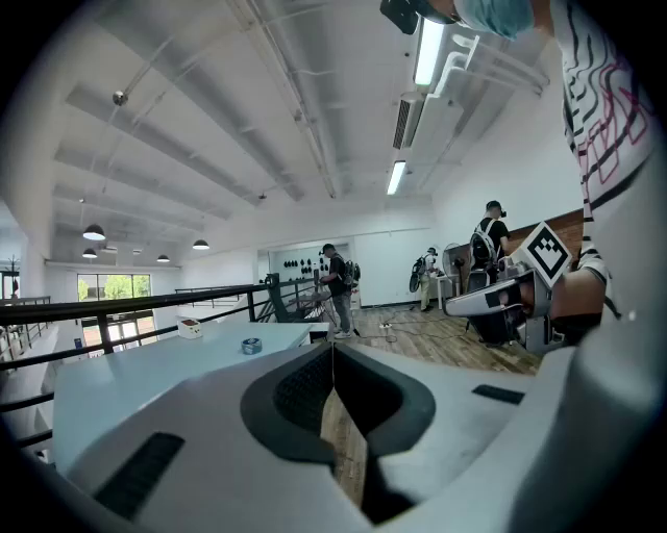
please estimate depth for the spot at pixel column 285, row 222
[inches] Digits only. 211.6
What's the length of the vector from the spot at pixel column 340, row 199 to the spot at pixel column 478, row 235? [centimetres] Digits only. 425.8
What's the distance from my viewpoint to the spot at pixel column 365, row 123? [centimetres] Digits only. 229.2
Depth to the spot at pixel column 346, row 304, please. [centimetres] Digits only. 266.2
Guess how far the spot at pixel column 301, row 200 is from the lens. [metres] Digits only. 5.274
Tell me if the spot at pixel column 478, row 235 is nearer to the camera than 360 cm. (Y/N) Y.
